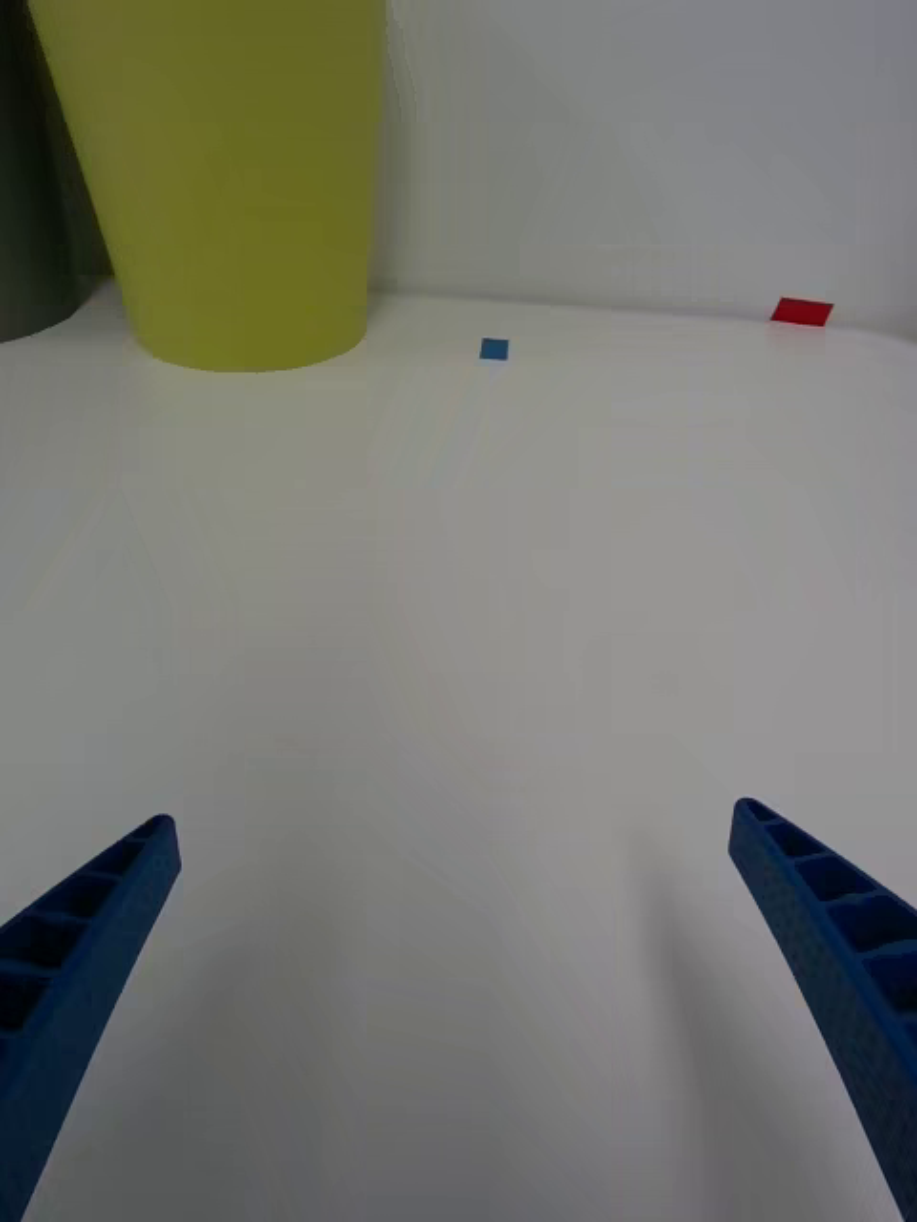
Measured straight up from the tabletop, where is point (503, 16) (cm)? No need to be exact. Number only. 18
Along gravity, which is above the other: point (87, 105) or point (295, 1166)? point (87, 105)
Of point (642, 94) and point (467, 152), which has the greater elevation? point (642, 94)
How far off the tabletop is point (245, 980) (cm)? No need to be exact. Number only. 0
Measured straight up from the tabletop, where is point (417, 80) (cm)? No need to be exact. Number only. 15
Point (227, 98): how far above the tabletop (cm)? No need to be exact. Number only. 15
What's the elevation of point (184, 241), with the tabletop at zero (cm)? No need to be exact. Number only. 8
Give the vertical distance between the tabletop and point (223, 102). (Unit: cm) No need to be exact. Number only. 15
